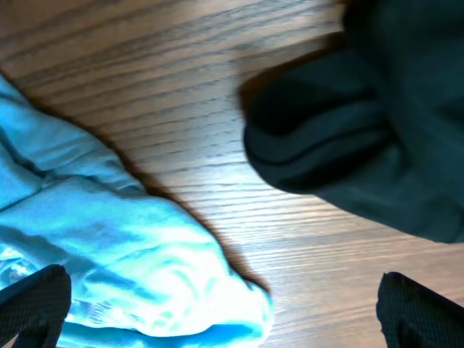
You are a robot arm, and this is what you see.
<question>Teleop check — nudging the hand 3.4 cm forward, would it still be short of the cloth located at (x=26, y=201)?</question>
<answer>Yes.</answer>
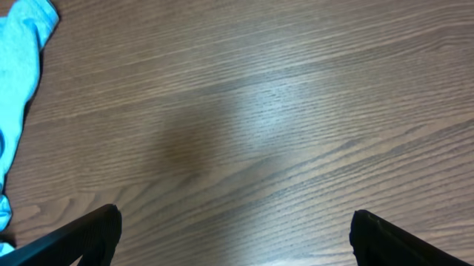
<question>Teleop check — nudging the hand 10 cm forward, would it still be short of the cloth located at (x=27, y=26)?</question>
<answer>Yes.</answer>
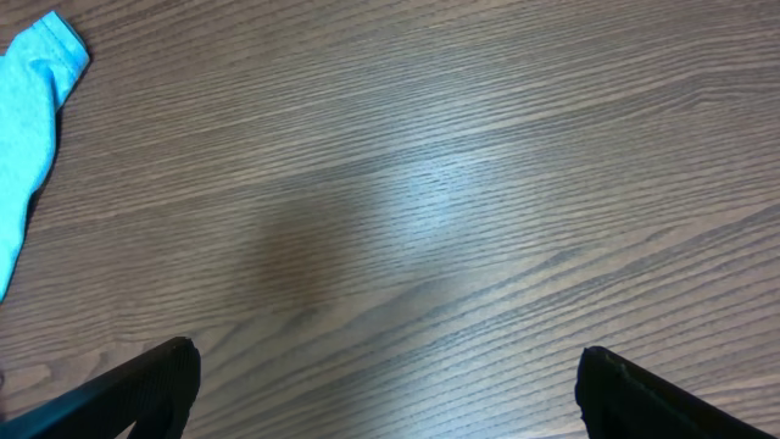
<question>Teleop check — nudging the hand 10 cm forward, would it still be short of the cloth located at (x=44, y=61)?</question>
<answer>Yes.</answer>
